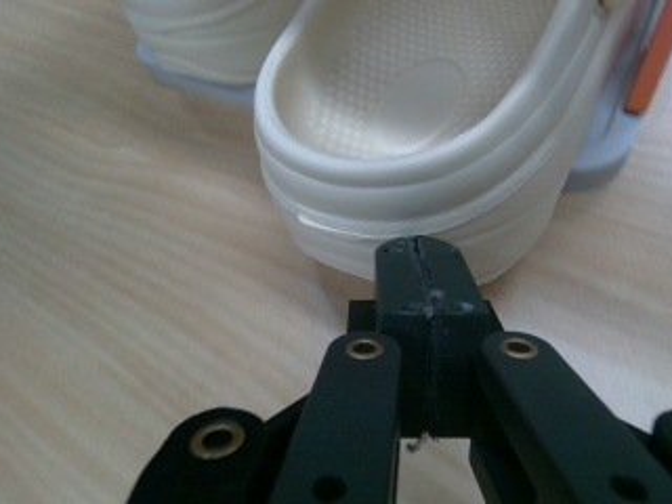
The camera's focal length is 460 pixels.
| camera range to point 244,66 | 7.6 inches. |
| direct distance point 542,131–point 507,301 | 2.2 inches. |
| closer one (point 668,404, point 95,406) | Point 668,404. |
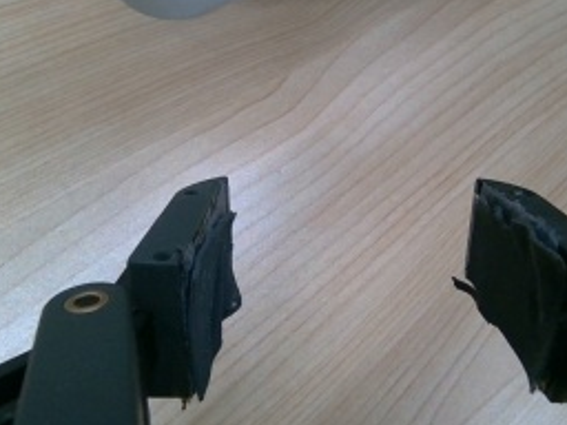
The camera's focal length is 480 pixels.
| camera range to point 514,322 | 3.5 inches. |
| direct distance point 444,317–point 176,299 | 4.7 inches. |
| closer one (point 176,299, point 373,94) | Point 176,299. |
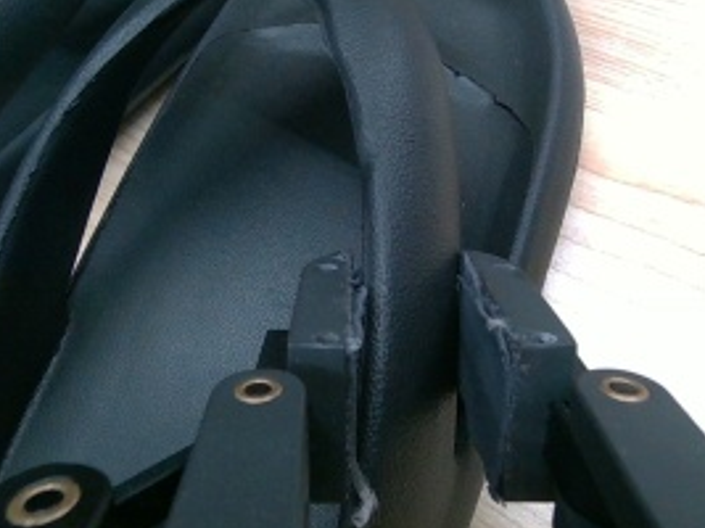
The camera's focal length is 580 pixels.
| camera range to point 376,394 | 3.2 inches. |
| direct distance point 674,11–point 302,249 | 5.2 inches. |
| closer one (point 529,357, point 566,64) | Point 529,357. |
